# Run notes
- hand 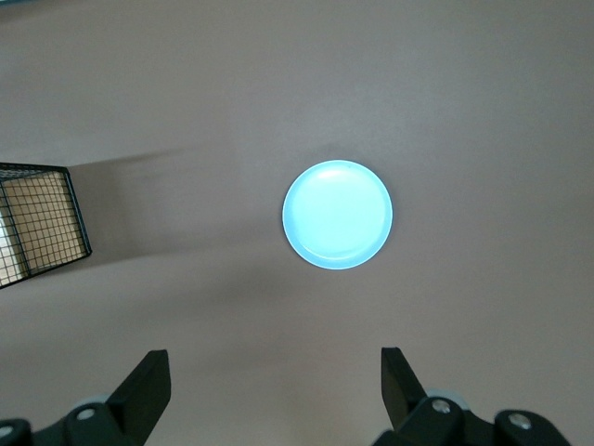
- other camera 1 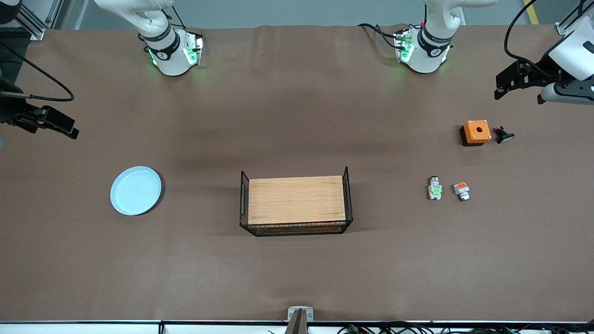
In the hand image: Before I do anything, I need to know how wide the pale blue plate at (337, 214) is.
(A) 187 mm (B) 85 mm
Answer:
A
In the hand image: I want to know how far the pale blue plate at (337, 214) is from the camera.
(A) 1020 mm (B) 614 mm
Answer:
B
